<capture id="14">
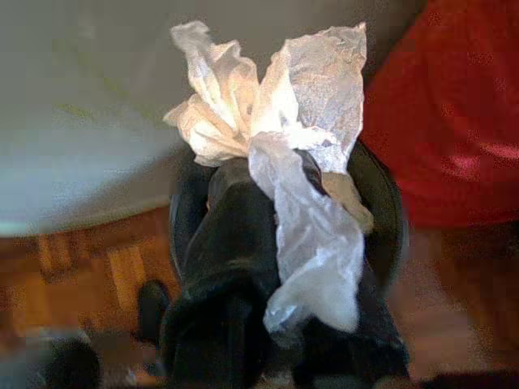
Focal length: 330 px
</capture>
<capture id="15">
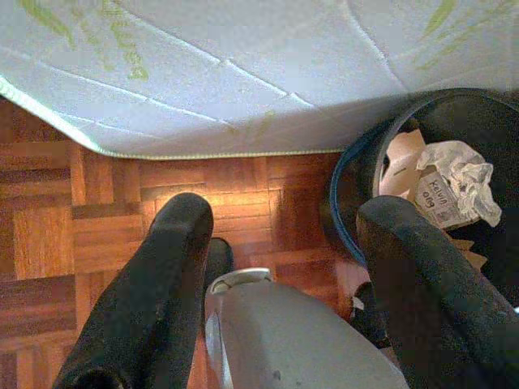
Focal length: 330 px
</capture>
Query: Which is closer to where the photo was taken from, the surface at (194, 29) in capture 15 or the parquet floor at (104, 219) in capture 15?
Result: the surface at (194, 29) in capture 15
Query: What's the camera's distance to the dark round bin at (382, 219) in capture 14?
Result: 0.442 meters
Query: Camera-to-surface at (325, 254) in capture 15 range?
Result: 0.661 meters
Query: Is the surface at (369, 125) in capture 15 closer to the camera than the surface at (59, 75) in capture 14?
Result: no
